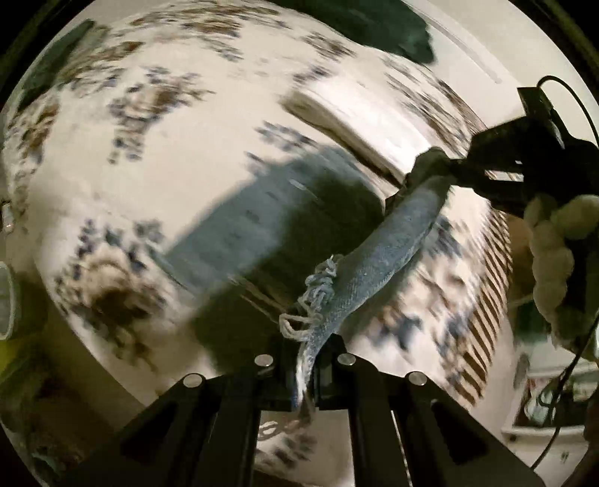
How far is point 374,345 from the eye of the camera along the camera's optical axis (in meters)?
0.29

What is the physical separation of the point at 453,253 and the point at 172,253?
1.553 feet

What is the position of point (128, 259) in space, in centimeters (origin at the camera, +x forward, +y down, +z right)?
(22.9, 0.7, -21.7)

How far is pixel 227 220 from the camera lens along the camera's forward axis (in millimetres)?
272

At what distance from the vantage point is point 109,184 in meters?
0.23

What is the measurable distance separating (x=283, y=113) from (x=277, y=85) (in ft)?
0.30

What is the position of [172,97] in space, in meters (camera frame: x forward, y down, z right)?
(0.286, -0.275, -0.227)

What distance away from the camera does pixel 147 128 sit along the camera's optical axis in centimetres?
26.3

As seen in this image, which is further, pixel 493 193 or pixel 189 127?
pixel 189 127

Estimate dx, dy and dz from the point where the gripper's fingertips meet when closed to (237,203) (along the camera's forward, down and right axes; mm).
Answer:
(149, -98, -80)

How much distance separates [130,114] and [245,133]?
0.737 feet

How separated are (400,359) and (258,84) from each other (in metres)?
0.53

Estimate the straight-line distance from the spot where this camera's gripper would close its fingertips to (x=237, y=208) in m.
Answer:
0.19

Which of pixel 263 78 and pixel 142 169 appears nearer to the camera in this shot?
pixel 142 169

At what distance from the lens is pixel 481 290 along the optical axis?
38.9cm

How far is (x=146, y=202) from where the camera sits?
9.74 inches

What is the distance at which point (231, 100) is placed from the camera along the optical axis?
0.32 metres

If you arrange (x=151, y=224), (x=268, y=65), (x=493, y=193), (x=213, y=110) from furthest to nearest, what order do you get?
(x=268, y=65) → (x=213, y=110) → (x=151, y=224) → (x=493, y=193)

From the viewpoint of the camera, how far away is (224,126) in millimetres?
299

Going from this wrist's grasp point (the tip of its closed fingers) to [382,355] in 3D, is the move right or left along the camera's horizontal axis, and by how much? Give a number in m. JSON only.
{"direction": "right", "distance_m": 0.116}

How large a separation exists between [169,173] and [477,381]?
701 millimetres

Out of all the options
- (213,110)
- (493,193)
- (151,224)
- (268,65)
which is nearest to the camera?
(493,193)

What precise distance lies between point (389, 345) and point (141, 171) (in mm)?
433

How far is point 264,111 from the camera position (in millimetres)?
326

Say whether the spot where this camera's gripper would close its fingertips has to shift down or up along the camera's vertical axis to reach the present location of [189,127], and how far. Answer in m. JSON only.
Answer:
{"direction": "up", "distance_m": 0.228}

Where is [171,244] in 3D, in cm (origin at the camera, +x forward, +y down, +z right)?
(24.7, -1.2, -15.7)

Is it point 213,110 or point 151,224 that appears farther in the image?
point 213,110
